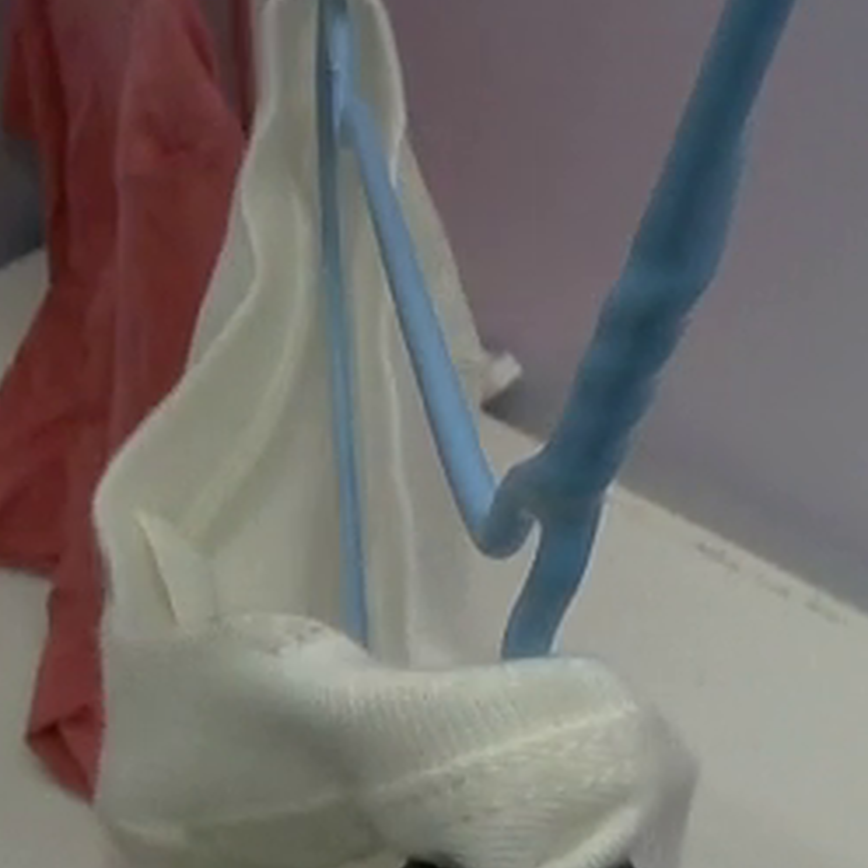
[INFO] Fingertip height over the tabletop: 39cm
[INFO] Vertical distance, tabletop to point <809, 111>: 23cm
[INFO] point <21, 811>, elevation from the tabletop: 0cm
